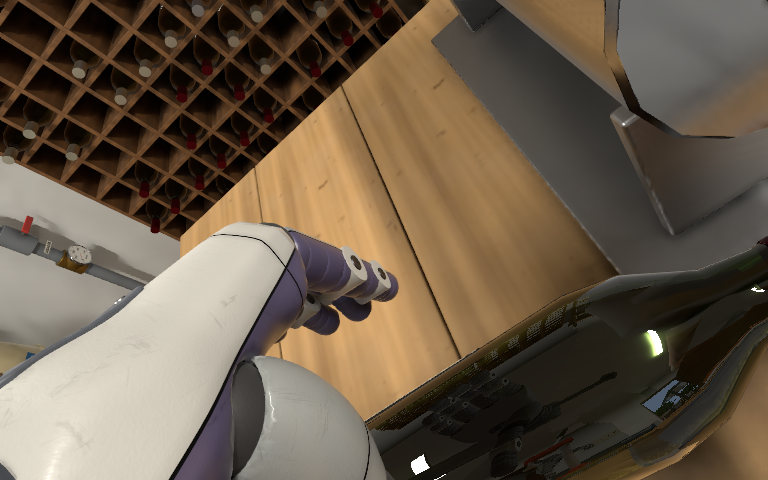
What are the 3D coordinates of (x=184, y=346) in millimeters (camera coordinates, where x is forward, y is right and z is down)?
(85, -35, 19)

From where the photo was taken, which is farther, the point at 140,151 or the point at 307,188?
the point at 140,151

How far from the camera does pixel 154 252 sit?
86.78 inches

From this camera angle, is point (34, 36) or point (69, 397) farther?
point (34, 36)

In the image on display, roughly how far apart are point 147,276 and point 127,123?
0.909m

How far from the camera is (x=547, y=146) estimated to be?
1.000ft

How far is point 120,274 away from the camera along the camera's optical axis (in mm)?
2124

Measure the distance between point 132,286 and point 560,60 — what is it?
7.307 feet

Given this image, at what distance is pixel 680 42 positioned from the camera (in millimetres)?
115

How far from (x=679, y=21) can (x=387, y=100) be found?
357 millimetres

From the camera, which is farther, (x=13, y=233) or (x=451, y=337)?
(x=13, y=233)

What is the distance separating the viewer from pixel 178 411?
0.251 ft

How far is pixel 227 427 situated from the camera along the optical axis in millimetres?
83

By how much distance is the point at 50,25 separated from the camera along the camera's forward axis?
1424 millimetres

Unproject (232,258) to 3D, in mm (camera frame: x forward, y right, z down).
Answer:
(115, -36, 4)

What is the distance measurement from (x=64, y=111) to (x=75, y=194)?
595mm

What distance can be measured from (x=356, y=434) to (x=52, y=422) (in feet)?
0.189

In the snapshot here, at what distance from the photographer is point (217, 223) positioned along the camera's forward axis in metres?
0.558

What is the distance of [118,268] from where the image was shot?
7.260 ft

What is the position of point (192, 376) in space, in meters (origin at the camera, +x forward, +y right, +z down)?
(0.082, -0.033, 0.023)

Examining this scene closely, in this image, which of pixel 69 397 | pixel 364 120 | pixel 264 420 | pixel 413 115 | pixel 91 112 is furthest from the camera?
pixel 91 112

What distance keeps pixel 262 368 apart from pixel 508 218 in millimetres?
239

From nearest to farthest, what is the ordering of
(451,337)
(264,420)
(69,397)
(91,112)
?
(69,397)
(264,420)
(451,337)
(91,112)
